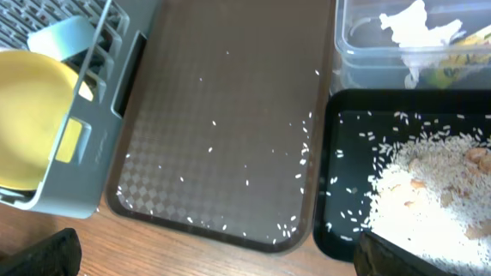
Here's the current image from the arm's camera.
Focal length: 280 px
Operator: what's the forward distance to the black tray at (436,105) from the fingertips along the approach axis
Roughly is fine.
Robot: Estimated 23 centimetres.
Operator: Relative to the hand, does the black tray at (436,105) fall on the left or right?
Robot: Should be right.
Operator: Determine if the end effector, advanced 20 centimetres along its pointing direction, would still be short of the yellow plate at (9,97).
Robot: Yes
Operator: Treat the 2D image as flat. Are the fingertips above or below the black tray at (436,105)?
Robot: In the 2D image, the fingertips are below the black tray at (436,105).
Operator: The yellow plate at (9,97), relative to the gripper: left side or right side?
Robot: Left, I think.
